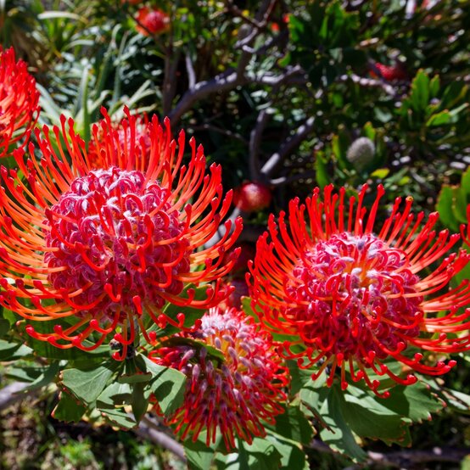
Q1. How far away does the flower center dome at (115, 243) sit from the point where this was shot?
A. 12.5 centimeters B. 21.6 centimeters
A1. B.

Q2. How far away does pixel (65, 256) sit from the point where this was shot?
A. 42.6 centimeters B. 21.9 centimeters
A2. B.

Q3. How far away does pixel (152, 280) sit from the point where this was shot?
A. 92.0 centimeters B. 21.7 centimeters C. 44.7 centimeters D. 10.5 centimeters
A3. B.

